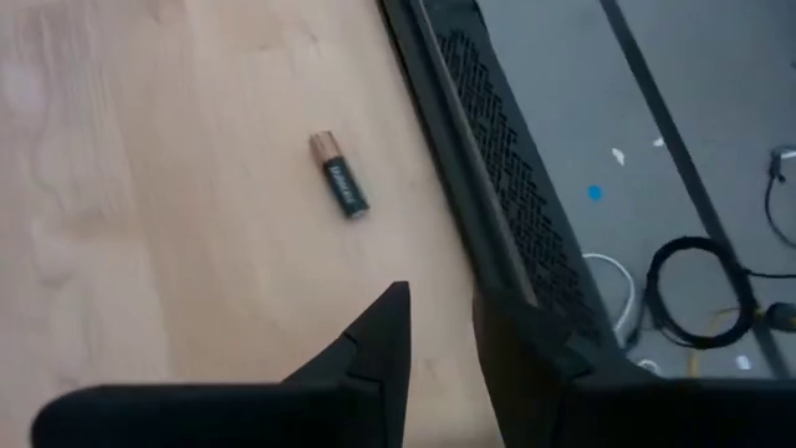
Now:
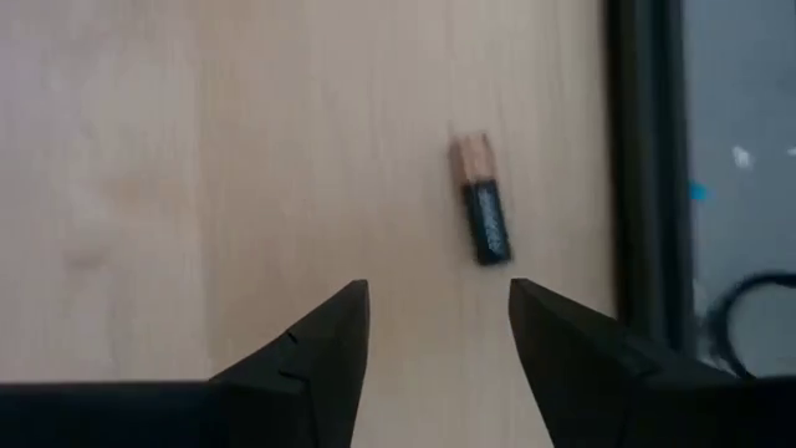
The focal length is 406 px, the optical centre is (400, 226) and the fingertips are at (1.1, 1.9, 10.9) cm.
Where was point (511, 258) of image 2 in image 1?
[368, 206]
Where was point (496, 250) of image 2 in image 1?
[353, 204]
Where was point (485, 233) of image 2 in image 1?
[342, 194]
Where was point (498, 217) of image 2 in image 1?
[349, 181]
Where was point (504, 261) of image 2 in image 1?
[364, 211]
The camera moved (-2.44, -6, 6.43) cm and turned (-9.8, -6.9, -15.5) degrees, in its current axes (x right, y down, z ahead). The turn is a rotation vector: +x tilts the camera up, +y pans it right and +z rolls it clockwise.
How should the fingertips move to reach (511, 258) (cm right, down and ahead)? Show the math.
Same point in image 1: (368, 206)
Lens distortion: small
Without the rotation = (368, 206) rotated by (9.8, 6.9, 15.5) degrees = (432, 135)
Disparity in y = 135 − 258 = -123 px
Pixels from centre = 135 − 226 = -91 px
Depth = (focal length × move down − pixels from centre × move ahead) ÷ disparity = (406 × (-6) − (-91) × 6.43) ÷ (-123) = (-2436 − (-585.13)) ÷ (-123) = -1850.87 ÷ (-123) = 15.0 cm
Right of the camera = (x − centre x) × depth ÷ focal length = (511 − 400) × 15.0 ÷ 406 = 4.1 cm
Down from the camera = (y − centre y) × depth ÷ focal length = (258 − 226) × 15.0 ÷ 406 = 1.2 cm
From the fingertips = (right, down, depth) − fingertips = (4.1, 1.2, 15.0) − (1.1, 1.9, 10.9) = (3.0, -0.7, 4.1) cm
Is that point where the fingertips would close? no
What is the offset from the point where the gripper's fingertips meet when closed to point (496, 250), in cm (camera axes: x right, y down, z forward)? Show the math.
Same point in image 1: (353, 204)
Lens distortion: small
Without the rotation = (353, 204) rotated by (9.8, 6.9, 15.5) degrees = (418, 129)
Disparity in y = 129 − 250 = -121 px
Pixels from centre = 129 − 226 = -97 px
Depth = (focal length × move down − pixels from centre × move ahead) ÷ disparity = (406 × (-6) − (-97) × 6.43) ÷ (-121) = (-2436 − (-623.71)) ÷ (-121) = -1812.29 ÷ (-121) = 15.0 cm
Right of the camera = (x − centre x) × depth ÷ focal length = (496 − 400) × 15.0 ÷ 406 = 3.5 cm
Down from the camera = (y − centre y) × depth ÷ focal length = (250 − 226) × 15.0 ÷ 406 = 0.9 cm
From the fingertips = (right, down, depth) − fingertips = (3.5, 0.9, 15.0) − (1.1, 1.9, 10.9) = (2.4, -1.0, 4.1) cm
Is that point where the fingertips would close? no
